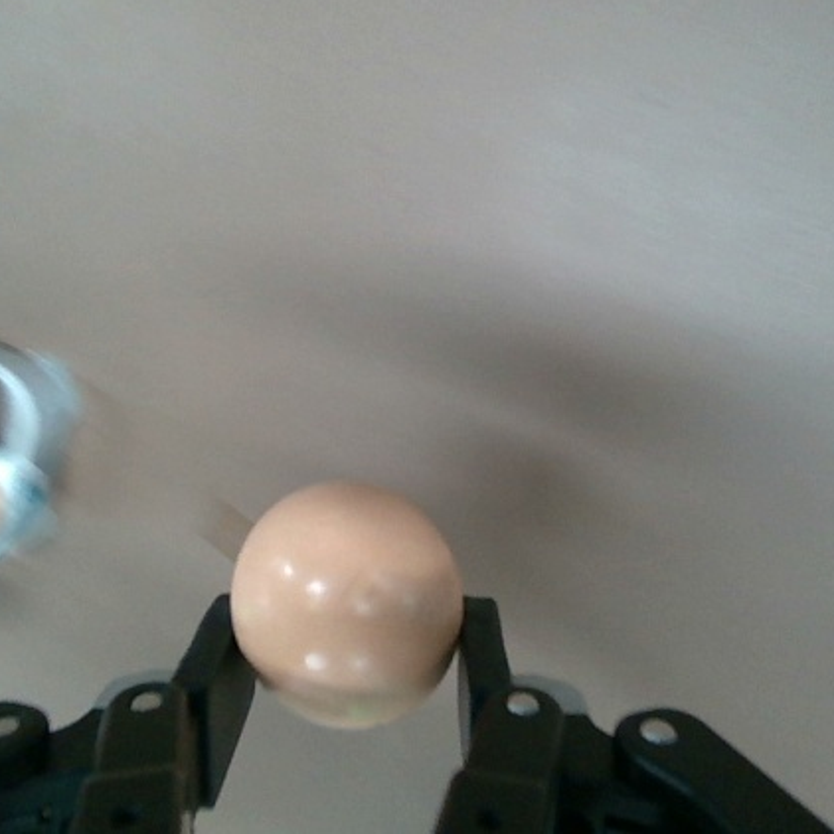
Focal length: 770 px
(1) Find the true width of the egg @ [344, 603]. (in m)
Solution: 0.04
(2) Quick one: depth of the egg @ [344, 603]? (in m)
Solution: 0.13
